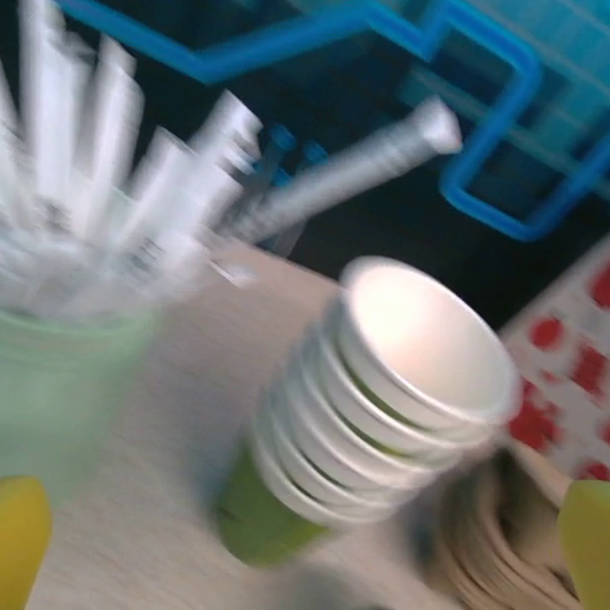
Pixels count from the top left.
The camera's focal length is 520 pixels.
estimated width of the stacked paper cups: 84 mm
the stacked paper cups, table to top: 196 mm
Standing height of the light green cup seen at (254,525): 85 mm
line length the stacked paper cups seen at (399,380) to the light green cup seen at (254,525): 139 mm
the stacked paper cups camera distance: 194 mm
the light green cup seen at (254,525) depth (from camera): 282 mm
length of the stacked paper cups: 173 mm
